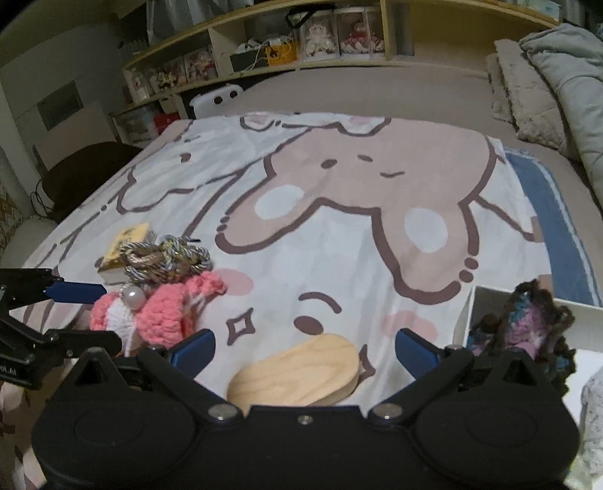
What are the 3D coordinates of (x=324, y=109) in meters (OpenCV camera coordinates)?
(0.036, -0.323, 0.537)

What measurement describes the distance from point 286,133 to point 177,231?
258 mm

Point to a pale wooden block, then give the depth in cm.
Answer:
(298, 373), 16.9 cm

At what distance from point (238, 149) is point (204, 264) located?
0.876 feet

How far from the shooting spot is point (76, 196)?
815mm

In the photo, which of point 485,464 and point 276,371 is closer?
point 485,464

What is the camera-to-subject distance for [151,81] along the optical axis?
1.193 meters

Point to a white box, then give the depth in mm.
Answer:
(486, 302), 150 mm

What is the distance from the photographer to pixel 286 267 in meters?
0.254

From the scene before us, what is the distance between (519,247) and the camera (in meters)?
0.210

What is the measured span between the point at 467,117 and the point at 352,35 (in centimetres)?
63.4

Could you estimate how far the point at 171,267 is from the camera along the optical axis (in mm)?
212

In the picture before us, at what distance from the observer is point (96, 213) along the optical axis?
374 millimetres

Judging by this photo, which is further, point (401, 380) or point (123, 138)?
point (123, 138)

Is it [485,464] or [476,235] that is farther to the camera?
[476,235]

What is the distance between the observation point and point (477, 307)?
0.503 ft

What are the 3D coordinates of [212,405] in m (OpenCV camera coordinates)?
(-0.022, 0.033, 0.056)

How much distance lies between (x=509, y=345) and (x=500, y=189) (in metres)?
0.232

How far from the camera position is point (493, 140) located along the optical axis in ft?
1.156
